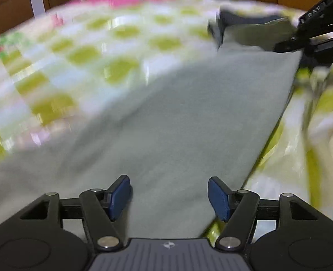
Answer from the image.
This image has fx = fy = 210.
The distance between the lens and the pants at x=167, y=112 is 8.2 inches.
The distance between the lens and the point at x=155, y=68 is 11.8 inches.
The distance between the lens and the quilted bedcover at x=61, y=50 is 15.2 inches.
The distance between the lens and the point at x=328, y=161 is 5.4 inches.
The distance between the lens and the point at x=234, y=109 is 8.0 inches.
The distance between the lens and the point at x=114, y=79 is 11.3 inches.
